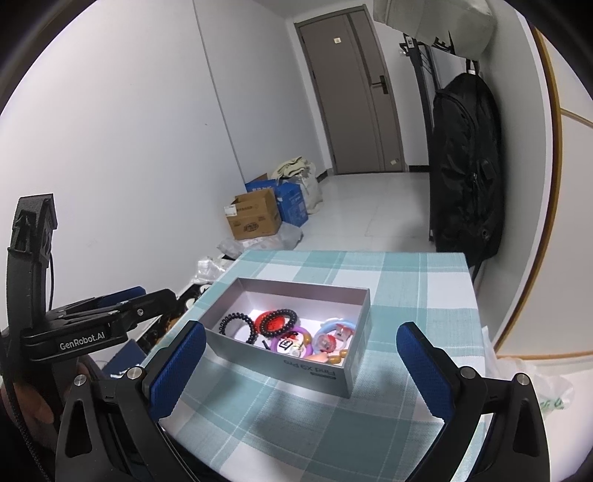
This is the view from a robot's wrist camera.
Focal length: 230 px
Measure the straight-line distance from the surface at [324, 61] to the surface at [322, 124]. Use meters.
Answer: 0.78
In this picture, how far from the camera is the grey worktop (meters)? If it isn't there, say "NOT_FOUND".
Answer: NOT_FOUND
Point to a shallow grey box, then give the depth in meters. If it isn't there, say "NOT_FOUND".
Answer: [296, 365], 0.18 m
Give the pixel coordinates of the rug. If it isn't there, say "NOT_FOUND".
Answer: NOT_FOUND
Need the camera-distance difference: the surface at [198, 351] minus the surface at [145, 409]. Use meters.
Answer: 0.05
